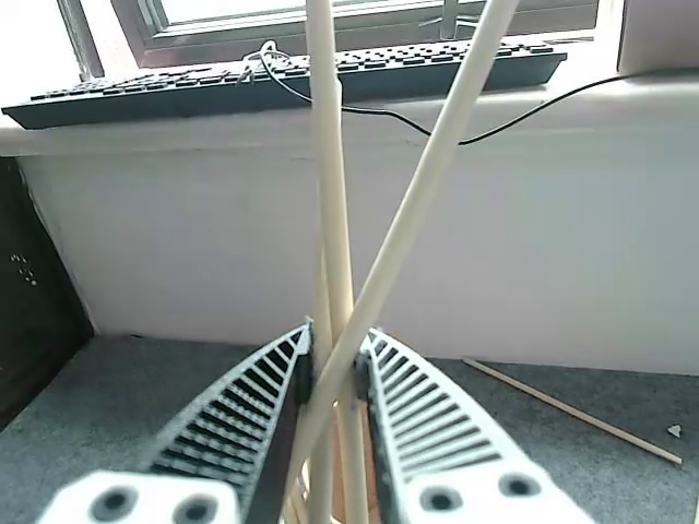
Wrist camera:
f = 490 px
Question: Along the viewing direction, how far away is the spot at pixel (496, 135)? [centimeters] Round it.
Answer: 38 centimeters

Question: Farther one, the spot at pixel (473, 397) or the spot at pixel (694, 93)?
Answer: the spot at pixel (473, 397)

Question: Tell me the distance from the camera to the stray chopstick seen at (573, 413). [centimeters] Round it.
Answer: 43 centimeters

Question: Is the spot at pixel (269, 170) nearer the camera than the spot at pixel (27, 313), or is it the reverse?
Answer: the spot at pixel (269, 170)

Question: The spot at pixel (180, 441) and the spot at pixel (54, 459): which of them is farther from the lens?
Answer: the spot at pixel (54, 459)

